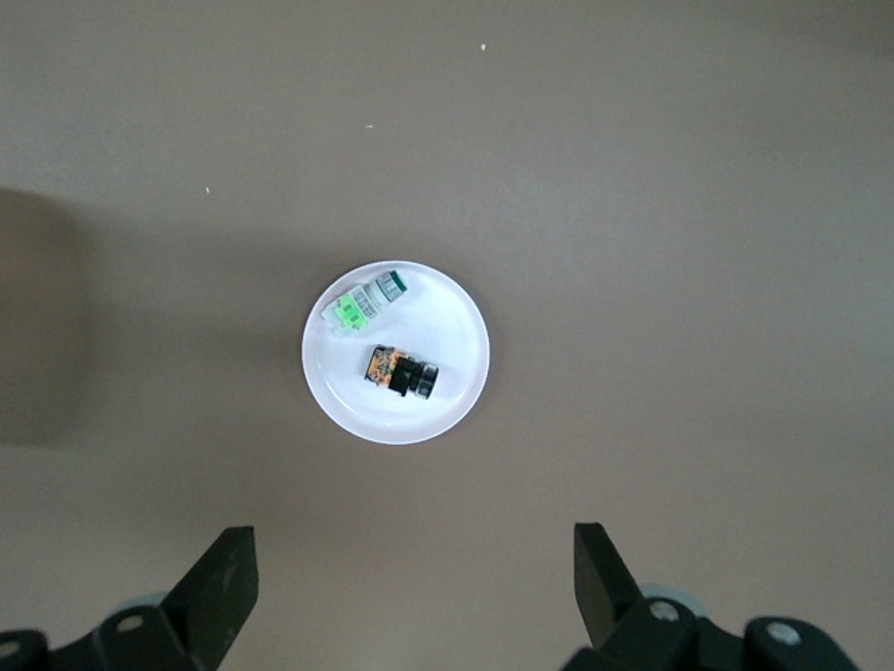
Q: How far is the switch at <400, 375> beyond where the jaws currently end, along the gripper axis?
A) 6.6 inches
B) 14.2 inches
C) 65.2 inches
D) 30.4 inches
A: B) 14.2 inches
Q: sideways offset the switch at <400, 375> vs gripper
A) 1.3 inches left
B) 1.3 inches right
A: A) 1.3 inches left
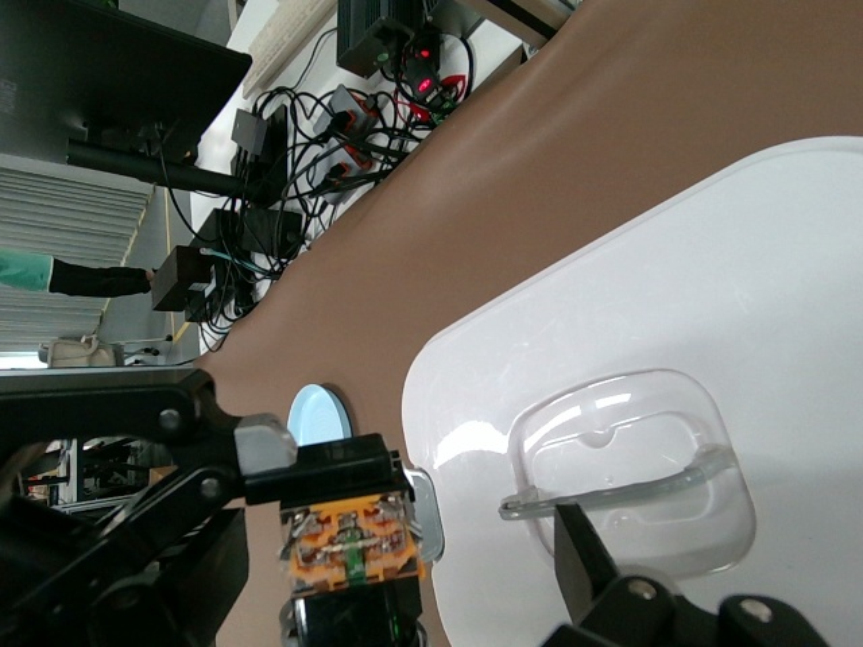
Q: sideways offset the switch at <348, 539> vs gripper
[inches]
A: 0.3 inches left
